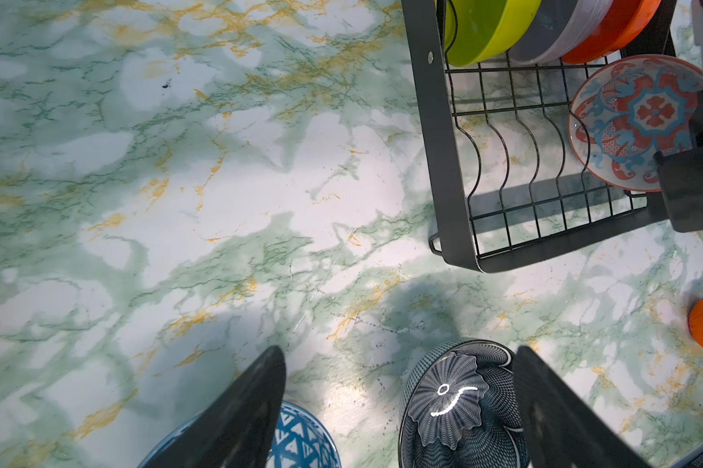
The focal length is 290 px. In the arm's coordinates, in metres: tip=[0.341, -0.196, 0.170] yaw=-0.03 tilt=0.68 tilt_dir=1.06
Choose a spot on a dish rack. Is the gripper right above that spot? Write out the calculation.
Dish rack: at (523, 204)
Spot straight below the gripper: (326, 286)
Offset right in the image: about 0.204 m
Offset up in the image: about 0.070 m
Image right, in the arm's axes = (cos(yaw), sin(yaw)) = (cos(-0.03), sin(-0.03)) = (1.000, -0.030)
Image up, in the arm's axes = (-sin(yaw), cos(yaw)) = (0.030, 1.000)
Move = offset right * image right + offset up * image up = 0.204 * (1.000, -0.030) + 0.070 * (0.030, 1.000) = (0.206, 0.064) m
Goal = tip + move = (0.341, -0.196) + (0.206, 0.064) = (0.547, -0.132) m
Distance to move = sqrt(0.206^2 + 0.064^2) = 0.216 m
Lined up (within 0.02 m)? 0.216 >= 0.02, so no
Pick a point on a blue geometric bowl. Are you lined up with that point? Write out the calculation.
Blue geometric bowl: at (302, 452)
Spot straight below the gripper: (326, 286)
Offset right in the image: about -0.021 m
Offset up in the image: about -0.083 m
Image right, in the arm's axes = (cos(yaw), sin(yaw)) = (cos(-0.03), sin(-0.03)) = (1.000, -0.030)
Image up, in the arm's axes = (-sin(yaw), cos(yaw)) = (0.030, 1.000)
Move = offset right * image right + offset up * image up = -0.021 * (1.000, -0.030) + (-0.083) * (0.030, 1.000) = (-0.023, -0.082) m
Goal = tip + move = (0.341, -0.196) + (-0.023, -0.082) = (0.318, -0.278) m
Distance to move = sqrt((-0.023)^2 + (-0.082)^2) = 0.085 m
Lined up (within 0.02 m)? 0.085 >= 0.02, so no
